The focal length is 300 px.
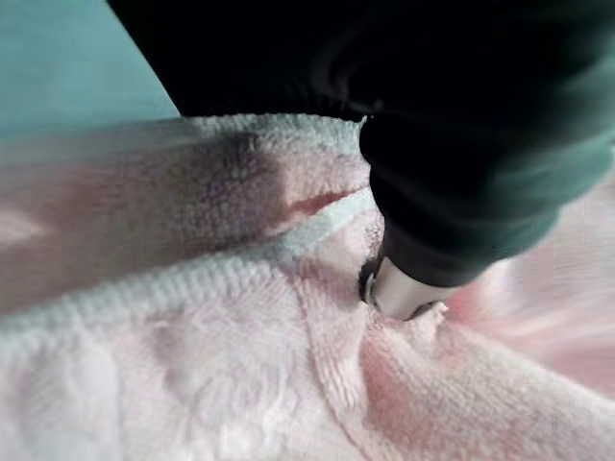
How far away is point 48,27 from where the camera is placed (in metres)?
0.14

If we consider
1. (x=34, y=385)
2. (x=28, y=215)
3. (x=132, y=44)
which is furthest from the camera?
(x=132, y=44)

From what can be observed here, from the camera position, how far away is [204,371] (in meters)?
0.11

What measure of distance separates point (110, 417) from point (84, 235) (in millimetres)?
64

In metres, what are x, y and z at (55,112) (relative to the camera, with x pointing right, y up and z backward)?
(-0.120, 0.063, -0.138)

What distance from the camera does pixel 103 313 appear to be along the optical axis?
0.10m

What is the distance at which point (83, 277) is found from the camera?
10.6 cm

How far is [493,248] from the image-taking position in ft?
0.21

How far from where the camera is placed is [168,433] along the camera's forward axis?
9.9 centimetres

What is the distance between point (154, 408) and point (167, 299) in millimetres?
36

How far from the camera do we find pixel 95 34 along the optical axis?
0.14 m

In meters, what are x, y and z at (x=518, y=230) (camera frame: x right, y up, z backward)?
(0.042, 0.004, -0.061)

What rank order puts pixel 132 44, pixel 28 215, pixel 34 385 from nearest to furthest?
pixel 34 385
pixel 28 215
pixel 132 44

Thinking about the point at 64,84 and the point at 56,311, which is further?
the point at 64,84

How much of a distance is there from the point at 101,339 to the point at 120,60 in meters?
0.13

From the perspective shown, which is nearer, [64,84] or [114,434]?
[114,434]

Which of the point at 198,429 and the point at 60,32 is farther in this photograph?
the point at 60,32

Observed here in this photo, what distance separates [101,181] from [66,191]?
1.2cm

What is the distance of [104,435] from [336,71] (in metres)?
0.12

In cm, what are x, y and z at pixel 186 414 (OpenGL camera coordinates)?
(-4.3, -5.7, -10.3)

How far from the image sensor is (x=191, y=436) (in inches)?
4.04

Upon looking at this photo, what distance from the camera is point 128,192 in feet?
0.38

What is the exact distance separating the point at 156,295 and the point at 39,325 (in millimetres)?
33
